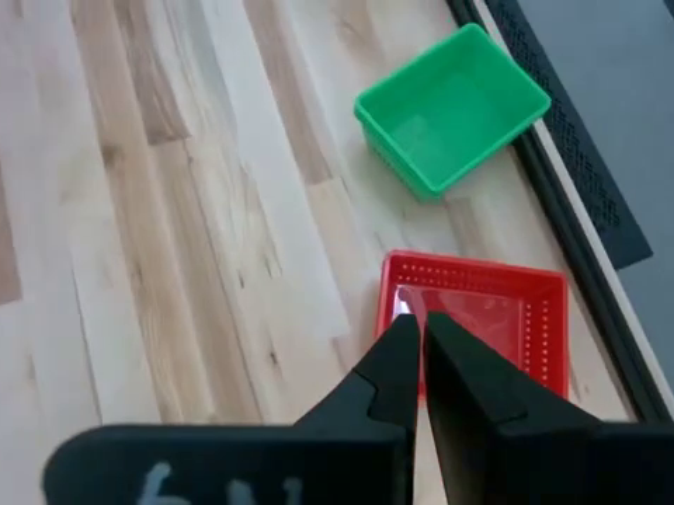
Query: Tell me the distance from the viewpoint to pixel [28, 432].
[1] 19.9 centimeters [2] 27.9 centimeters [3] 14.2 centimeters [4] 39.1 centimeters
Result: 4
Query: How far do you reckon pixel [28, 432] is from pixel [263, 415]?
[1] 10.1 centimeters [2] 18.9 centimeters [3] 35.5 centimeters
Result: 2
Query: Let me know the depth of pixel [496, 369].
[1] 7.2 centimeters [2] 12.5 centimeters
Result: 1
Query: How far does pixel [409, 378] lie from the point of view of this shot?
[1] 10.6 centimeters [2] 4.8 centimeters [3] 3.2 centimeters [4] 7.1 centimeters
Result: 4
